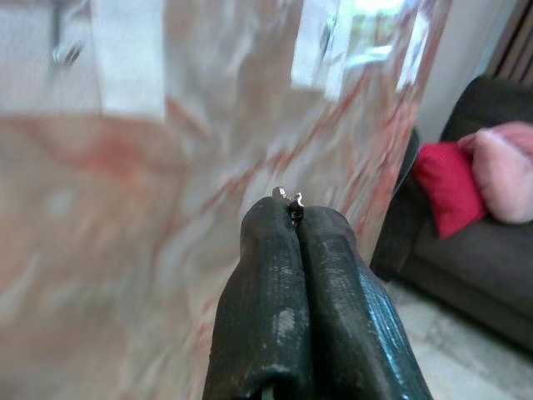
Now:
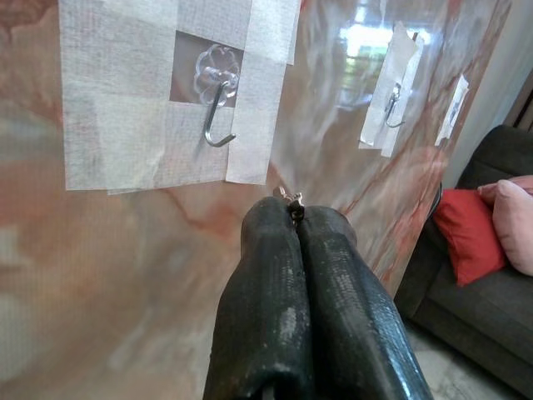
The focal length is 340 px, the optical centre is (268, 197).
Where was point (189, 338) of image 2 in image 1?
[103, 291]
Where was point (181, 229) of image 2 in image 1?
[55, 168]
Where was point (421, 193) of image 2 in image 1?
[388, 143]
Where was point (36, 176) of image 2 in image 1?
out of view
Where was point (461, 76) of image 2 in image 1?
[418, 13]
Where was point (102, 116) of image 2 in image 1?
out of view
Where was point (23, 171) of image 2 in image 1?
out of view
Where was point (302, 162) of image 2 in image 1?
[215, 98]
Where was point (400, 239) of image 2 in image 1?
[369, 192]
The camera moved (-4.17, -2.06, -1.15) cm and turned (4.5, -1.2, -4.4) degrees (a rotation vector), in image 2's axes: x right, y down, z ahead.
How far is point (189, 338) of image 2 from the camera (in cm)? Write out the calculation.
In image 1: (103, 291)
Lens distortion: small
Corrected for the turn = (103, 291) rotated by (-4.5, 1.2, 4.4) degrees = (100, 306)
Disparity in x = 100 - 189 = -89 px
Pixels from centre = 100 - 268 = -168 px
Depth = (focal length * move right - pixels from centre * move ahead) / disparity = (340 * (-4.17) - (-168) * (-1.15)) / (-89) = (-1417.8 - 193.2) / (-89) = -1611 / (-89) = 18.1 cm
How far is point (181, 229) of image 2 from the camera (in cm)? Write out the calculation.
In image 1: (55, 168)
Lens distortion: small
Corrected for the turn = (55, 168) rotated by (-4.5, 1.2, 4.4) degrees = (68, 179)
Disparity in x = 68 - 181 = -113 px
Pixels from centre = 68 - 268 = -200 px
Depth = (focal length * move right - pixels from centre * move ahead) / disparity = (340 * (-4.17) - (-200) * (-1.15)) / (-113) = (-1417.8 - 230) / (-113) = -1647.8 / (-113) = 14.6 cm
